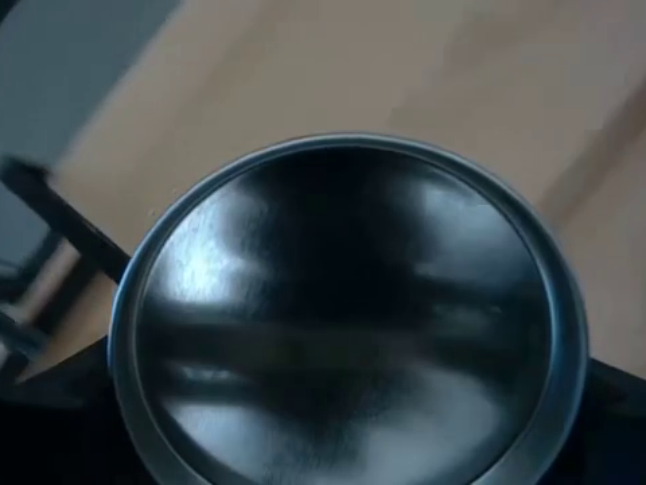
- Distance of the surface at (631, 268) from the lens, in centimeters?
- ~35.5 centimeters
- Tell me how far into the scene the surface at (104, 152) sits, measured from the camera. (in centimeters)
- ~20.8 centimeters
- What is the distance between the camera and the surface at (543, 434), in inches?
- ~2.8 inches
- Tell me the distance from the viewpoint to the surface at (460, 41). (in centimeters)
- ~20.8 centimeters
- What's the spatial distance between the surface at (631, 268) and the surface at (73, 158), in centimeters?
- ~39.7 centimeters
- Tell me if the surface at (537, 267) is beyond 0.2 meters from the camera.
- no
